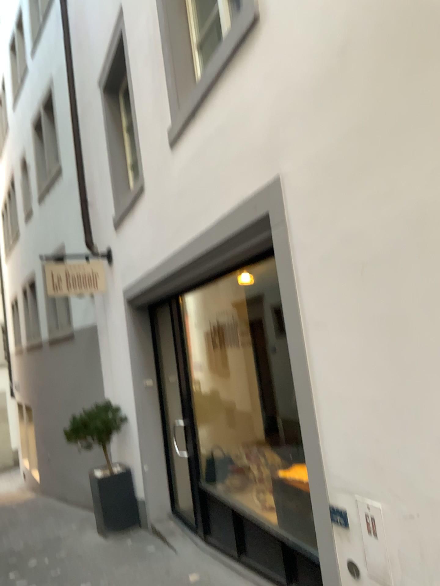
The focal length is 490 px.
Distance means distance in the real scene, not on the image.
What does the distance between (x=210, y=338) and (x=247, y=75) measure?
2774mm

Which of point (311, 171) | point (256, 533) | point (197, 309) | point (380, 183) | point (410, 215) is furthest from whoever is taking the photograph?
point (197, 309)

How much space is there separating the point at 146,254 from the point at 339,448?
288cm

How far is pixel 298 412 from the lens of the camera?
2332 millimetres

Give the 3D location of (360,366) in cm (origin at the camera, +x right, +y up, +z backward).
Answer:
(54, -31, -190)

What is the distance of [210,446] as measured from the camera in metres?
4.66

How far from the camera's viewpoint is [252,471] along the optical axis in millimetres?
4449

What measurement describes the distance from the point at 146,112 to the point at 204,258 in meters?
1.58

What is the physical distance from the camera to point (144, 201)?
4496mm

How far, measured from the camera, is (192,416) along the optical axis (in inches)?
184

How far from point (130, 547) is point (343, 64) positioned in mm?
4651

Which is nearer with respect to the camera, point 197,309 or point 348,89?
point 348,89

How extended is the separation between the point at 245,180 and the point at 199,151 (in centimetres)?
75

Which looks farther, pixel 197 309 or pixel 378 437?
pixel 197 309

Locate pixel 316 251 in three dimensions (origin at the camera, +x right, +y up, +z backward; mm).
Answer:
(414, 148, -2094)

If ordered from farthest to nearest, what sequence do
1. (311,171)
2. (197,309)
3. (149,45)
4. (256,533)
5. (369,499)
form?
(197,309)
(149,45)
(256,533)
(311,171)
(369,499)

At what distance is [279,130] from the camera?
2279 mm

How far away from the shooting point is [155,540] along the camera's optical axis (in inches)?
192

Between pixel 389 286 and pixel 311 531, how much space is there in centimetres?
188

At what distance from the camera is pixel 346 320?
1.96 metres

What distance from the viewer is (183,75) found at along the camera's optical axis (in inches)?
150

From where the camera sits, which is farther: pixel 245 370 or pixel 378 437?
pixel 245 370

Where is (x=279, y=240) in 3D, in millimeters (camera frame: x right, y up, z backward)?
(293, 224, -2381)
